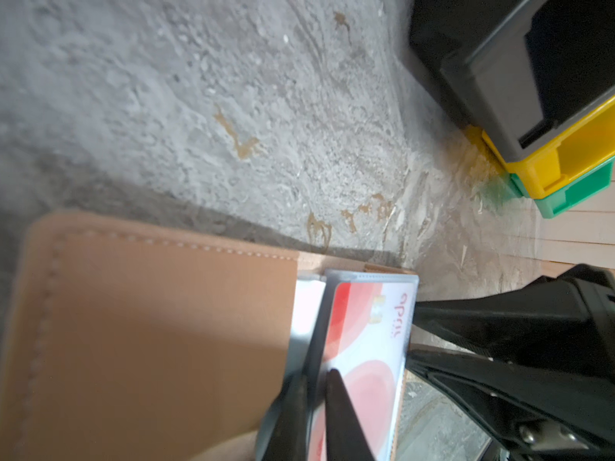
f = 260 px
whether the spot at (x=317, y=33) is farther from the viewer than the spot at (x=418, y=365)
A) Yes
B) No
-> B
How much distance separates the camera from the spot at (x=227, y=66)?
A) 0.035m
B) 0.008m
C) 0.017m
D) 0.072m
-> D
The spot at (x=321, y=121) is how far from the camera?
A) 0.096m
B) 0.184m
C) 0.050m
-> A
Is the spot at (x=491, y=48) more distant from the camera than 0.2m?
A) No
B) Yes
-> A
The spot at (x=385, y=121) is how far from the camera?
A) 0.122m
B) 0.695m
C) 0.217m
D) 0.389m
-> A
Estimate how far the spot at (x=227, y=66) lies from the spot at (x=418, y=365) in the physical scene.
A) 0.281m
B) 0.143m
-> B
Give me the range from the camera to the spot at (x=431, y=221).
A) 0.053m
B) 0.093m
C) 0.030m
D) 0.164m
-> D
